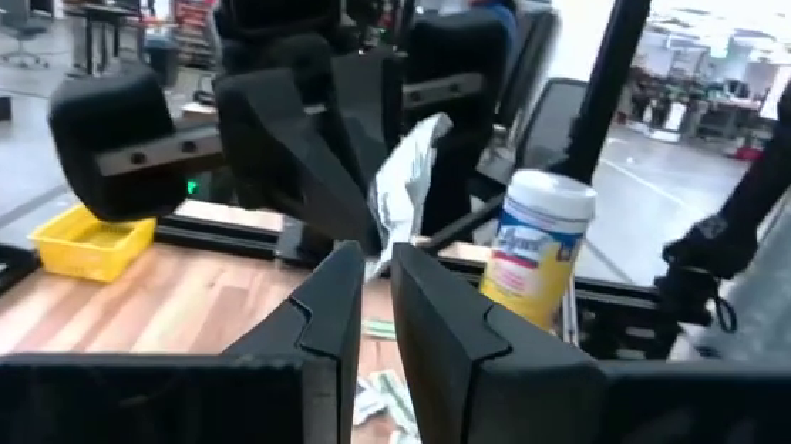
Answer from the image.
**Question:** Which way is the packet seen at column 410, row 175 from the fingertips, left or right, and how far in meters? A rough figure will do. Use a full sentence.
**Answer:** For the fingers to line up with the packet seen at column 410, row 175, the hand should shift 0.01 metres to the right.

**Question:** As seen by the hand camera, should the hand move up or down to line up on the packet seen at column 410, row 175? Use a full sentence.
**Answer:** Seen from the hand camera, aiming at the packet seen at column 410, row 175 calls for a shift up.

